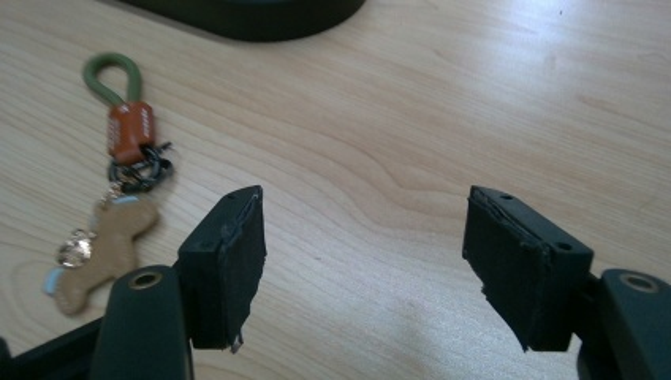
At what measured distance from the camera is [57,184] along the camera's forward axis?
188mm

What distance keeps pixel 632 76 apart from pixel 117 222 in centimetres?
31.0

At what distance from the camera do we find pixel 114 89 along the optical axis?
225 millimetres

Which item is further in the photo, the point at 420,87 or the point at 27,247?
the point at 420,87

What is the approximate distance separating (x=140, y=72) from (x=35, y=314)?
0.518 ft

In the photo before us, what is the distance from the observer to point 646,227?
0.164m

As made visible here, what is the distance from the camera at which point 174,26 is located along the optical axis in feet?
0.846

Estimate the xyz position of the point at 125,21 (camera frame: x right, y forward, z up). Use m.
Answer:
(-0.161, 0.263, 0.130)

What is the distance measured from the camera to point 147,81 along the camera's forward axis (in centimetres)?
22.8

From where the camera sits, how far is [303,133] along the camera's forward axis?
7.87 inches

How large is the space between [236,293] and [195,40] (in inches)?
9.14

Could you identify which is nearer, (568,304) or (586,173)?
(568,304)

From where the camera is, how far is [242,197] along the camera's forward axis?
0.300 feet

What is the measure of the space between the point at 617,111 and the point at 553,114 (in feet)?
0.126

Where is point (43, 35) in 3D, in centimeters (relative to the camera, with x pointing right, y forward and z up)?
(-21.9, 25.7, 11.6)

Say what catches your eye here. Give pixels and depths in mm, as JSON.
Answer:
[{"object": "orange tag", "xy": [130, 130], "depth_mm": 190}, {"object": "flat charm", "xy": [103, 246], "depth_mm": 162}]

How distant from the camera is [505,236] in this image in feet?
0.257

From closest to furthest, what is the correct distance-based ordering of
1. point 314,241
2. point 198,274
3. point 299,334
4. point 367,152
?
point 198,274
point 299,334
point 314,241
point 367,152
